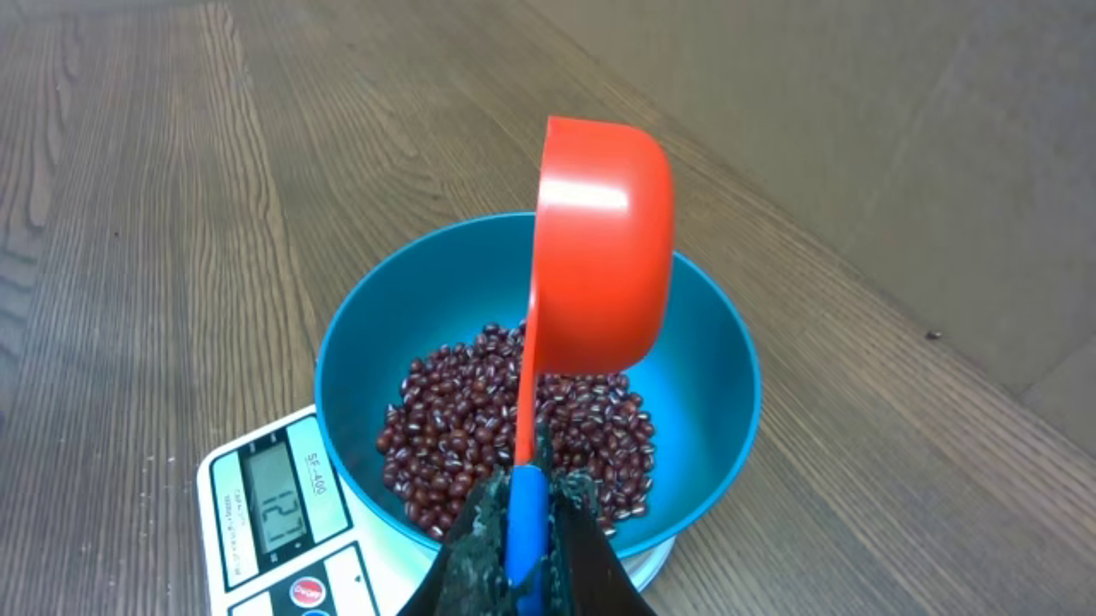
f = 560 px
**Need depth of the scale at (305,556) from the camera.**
roughly 24.0 centimetres

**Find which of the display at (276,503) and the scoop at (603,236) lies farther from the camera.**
the display

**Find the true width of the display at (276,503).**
roughly 2.3 centimetres

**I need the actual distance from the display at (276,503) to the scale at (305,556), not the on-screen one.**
roughly 3.3 centimetres

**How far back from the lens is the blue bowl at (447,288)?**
roughly 27.8 centimetres

